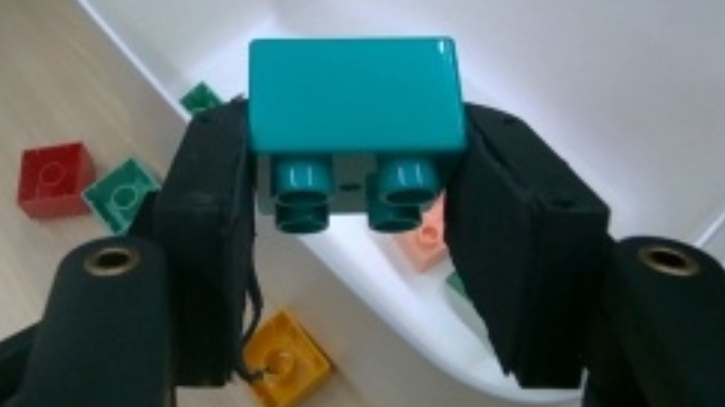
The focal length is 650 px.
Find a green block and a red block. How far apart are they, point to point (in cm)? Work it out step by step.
Green block: at (118, 193), depth: about 31.7 cm
Red block: at (55, 172), depth: about 33.0 cm
Offset across the image: about 3.7 cm
Depth offset = 33.0 - 31.7 = 1.3 cm
Total distance = sqrt(offset across the image^2 + depth offset^2) = sqrt(3.7^2 + 1.3^2) = 3.9 cm
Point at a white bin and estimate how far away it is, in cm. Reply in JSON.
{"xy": [681, 55], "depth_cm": 25.5}
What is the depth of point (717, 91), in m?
0.246
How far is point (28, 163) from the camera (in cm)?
33.0
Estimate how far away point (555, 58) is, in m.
0.313
